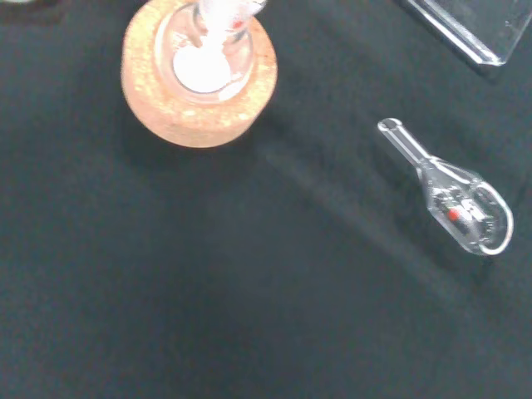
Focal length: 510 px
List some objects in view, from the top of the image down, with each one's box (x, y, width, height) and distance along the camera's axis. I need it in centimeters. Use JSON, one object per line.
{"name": "clear plastic tray", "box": [405, 0, 127, 66], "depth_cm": 36.8}
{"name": "cork ring stand", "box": [121, 0, 157, 148], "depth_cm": 25.1}
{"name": "clear glass flask", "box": [155, 0, 111, 104], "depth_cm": 25.5}
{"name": "clear glass scoop", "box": [377, 118, 137, 137], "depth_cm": 31.1}

